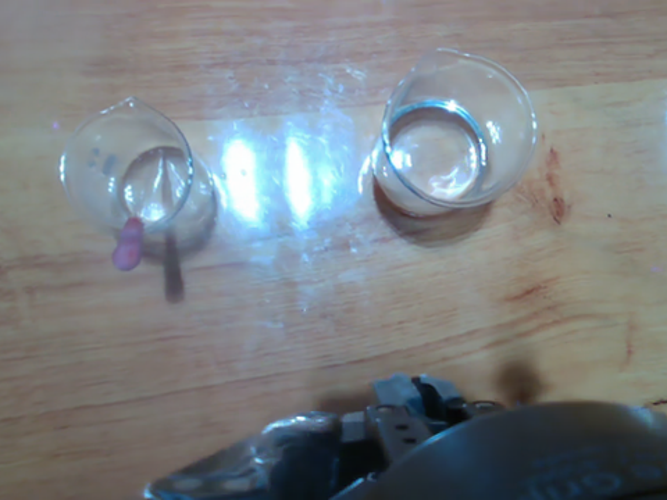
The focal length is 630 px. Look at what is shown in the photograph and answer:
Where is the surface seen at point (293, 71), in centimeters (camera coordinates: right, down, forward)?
(-2.7, -12.3, 43.3)

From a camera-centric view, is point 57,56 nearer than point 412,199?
No

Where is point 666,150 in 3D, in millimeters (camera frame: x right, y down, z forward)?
(226, -67, 441)

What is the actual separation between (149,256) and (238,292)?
0.066 m

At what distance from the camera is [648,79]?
442 millimetres

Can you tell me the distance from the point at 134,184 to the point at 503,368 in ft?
0.923

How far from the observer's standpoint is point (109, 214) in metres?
0.424

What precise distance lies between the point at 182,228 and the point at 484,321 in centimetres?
21.5

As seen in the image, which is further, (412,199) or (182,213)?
(182,213)

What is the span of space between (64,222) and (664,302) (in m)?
0.412

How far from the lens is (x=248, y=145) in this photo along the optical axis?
1.412 feet

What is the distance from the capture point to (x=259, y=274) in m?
0.428

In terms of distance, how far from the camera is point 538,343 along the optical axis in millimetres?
434

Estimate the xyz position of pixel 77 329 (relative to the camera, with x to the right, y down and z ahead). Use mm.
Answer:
(-175, 55, 422)

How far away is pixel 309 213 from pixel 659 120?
0.246 m

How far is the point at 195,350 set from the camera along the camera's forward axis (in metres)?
0.425

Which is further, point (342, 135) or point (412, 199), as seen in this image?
point (342, 135)

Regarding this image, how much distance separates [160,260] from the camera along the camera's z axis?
1.398 ft

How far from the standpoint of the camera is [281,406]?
1.397ft

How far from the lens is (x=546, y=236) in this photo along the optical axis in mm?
436
